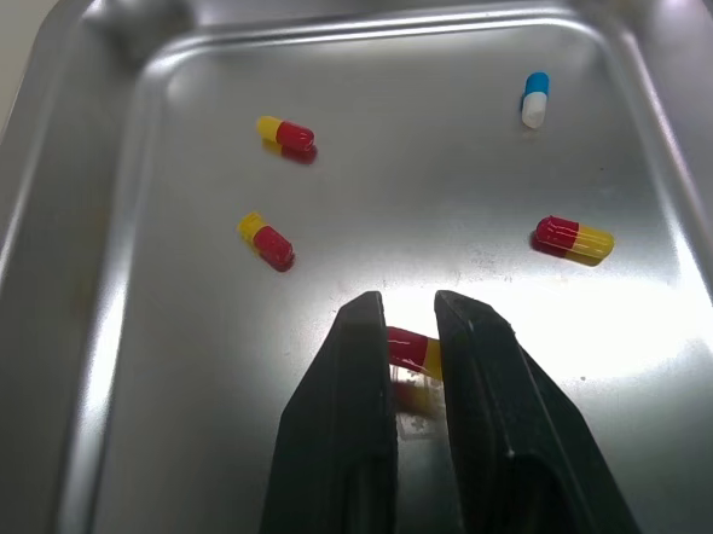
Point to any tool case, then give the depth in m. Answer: The camera can't see the tool case from here.
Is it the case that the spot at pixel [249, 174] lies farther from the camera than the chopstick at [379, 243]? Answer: There isn't a chopstick in this view.
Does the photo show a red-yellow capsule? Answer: yes
